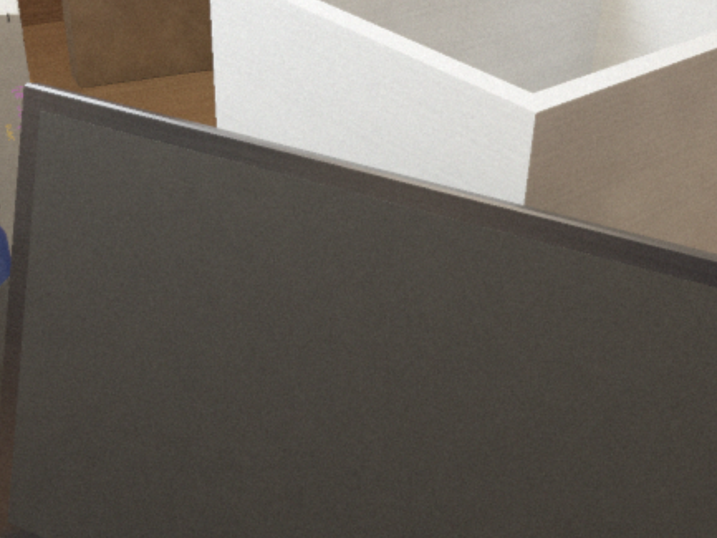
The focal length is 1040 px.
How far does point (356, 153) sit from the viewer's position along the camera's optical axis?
1.443ft

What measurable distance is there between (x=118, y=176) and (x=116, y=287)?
4.3 cm

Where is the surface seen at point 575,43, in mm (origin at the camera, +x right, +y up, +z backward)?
(141, 146, -668)

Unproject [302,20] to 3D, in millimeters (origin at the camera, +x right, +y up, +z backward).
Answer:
(-24, 104, -439)

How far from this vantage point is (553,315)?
33.8cm

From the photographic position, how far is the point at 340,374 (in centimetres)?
37.5

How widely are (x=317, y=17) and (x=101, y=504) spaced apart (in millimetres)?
219

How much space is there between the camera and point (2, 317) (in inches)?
19.49

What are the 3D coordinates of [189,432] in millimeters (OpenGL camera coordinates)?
(-66, -64, -408)

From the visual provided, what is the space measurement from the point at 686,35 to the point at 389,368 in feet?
1.207

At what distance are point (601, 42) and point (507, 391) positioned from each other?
15.58 inches

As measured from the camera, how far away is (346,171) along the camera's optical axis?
1.179 ft

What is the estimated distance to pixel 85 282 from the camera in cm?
41.5

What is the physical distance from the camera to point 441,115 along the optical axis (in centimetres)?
39.0

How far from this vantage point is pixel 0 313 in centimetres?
49.3

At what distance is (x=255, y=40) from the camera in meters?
0.471
